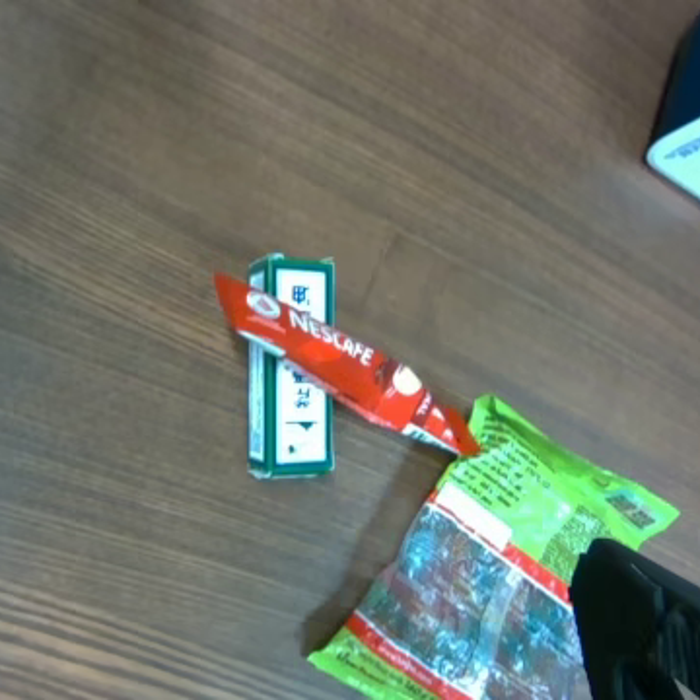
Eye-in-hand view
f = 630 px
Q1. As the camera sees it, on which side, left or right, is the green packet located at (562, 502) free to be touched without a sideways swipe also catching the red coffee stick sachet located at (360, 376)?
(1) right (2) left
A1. (1)

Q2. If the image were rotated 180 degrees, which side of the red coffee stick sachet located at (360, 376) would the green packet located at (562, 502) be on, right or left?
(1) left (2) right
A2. (1)

